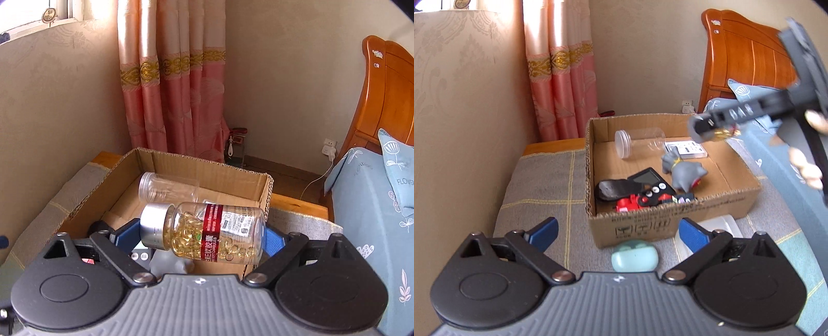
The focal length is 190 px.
Looking through the camera, the black timer located at column 652, row 183 is about 30.8 cm away.
The range from the camera to the grey toy located at column 683, row 172 is 28.8 cm.
Between the grey toy located at column 683, row 172 and the cardboard box located at column 673, row 222, the distance is 9.0 cm.
From the lens, the cardboard box located at column 673, row 222 is about 23.3 cm away.
The straight-line distance between the wooden headboard located at column 750, row 64 and the red toy located at column 631, row 204 is 133.3 cm.
The z-distance from the camera to the surface at column 583, row 181 is 35.3 cm.
